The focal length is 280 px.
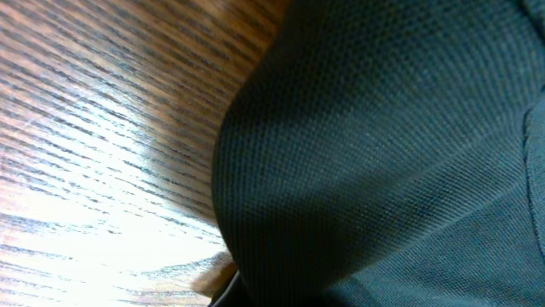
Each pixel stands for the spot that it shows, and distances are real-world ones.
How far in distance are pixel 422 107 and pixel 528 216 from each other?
0.075m

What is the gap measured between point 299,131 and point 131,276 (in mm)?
77

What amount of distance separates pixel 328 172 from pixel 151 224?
5.5 centimetres

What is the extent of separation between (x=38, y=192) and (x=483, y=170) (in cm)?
13.2

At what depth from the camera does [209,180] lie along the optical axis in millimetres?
79

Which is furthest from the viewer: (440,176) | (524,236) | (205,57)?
(524,236)

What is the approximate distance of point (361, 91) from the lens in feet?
0.225

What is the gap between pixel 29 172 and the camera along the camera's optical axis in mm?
71

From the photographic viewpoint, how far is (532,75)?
0.073m

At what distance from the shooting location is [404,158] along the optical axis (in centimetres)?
7.9

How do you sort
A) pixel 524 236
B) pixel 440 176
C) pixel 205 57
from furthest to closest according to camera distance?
pixel 524 236 > pixel 440 176 > pixel 205 57

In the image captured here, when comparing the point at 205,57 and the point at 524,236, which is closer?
the point at 205,57

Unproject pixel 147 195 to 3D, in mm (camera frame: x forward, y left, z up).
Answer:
(79, 35, -12)

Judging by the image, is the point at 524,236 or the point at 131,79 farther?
the point at 524,236

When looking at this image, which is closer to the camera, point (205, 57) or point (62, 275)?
point (205, 57)

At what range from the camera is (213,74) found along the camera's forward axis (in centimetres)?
6.4

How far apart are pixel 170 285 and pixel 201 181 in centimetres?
4.9

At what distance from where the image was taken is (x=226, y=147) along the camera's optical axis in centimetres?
7.1

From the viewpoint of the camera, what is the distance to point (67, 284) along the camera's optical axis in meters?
0.094

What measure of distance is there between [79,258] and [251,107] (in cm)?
7.5

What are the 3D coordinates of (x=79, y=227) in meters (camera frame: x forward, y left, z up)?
(0.082, 0.057, -0.022)

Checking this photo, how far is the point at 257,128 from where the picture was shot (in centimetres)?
6.9

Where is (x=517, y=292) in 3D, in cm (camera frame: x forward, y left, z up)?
(12.5, -11.1, -6.3)
